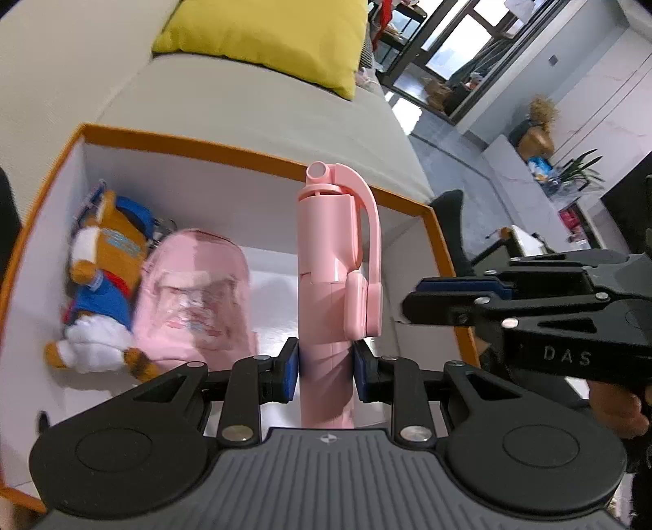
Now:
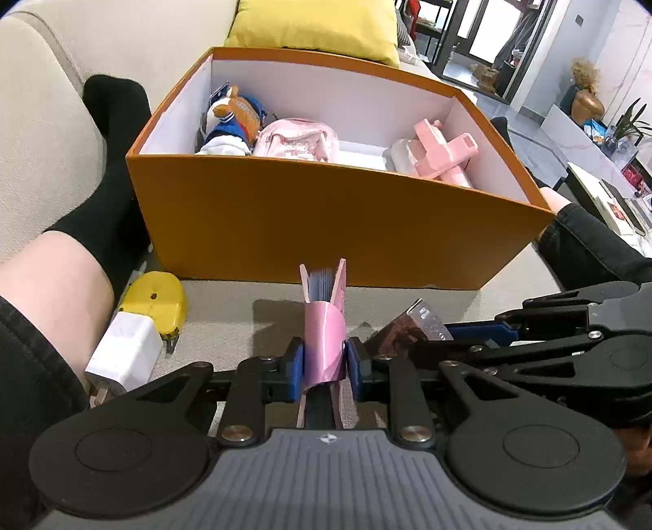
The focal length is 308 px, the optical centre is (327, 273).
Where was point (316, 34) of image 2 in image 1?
[264, 45]
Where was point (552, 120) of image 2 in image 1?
[496, 149]
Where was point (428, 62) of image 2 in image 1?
[382, 72]
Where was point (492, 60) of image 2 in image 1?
[447, 77]
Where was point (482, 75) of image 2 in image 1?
[433, 91]
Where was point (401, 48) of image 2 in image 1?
[361, 70]
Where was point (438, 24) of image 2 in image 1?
[404, 34]
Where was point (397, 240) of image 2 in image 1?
hidden
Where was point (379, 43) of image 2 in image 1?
[336, 68]
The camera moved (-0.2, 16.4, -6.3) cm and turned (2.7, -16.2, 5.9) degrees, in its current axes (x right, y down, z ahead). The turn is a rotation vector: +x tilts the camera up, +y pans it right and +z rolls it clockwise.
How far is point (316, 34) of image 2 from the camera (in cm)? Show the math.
Same point in image 1: (264, 45)
Lens distortion: too large to triangulate
Depth by eye: about 57.6 cm
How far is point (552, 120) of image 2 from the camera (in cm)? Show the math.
Same point in image 1: (496, 149)
Lens distortion: too large to triangulate
Depth by eye: about 199.7 cm
